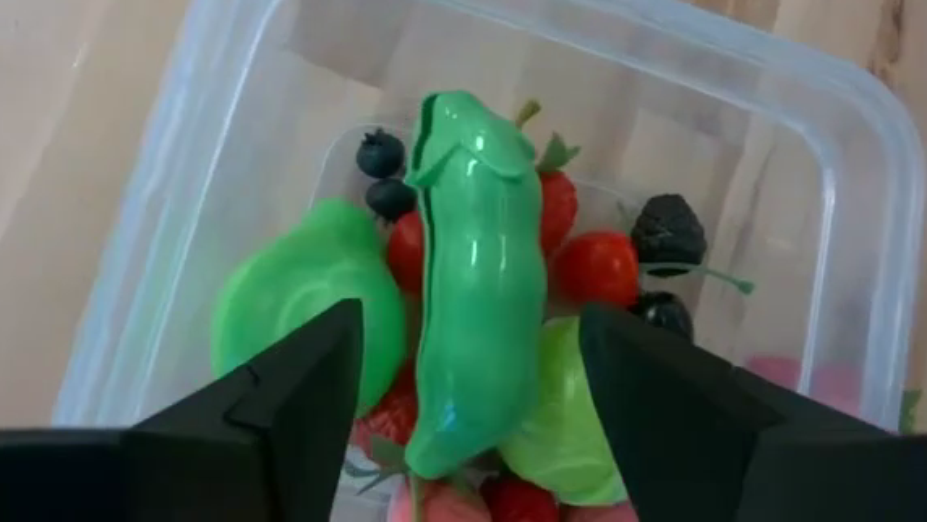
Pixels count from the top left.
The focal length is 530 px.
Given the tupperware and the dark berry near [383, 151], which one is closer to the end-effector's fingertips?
the dark berry

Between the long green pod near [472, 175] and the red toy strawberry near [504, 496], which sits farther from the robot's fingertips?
the red toy strawberry

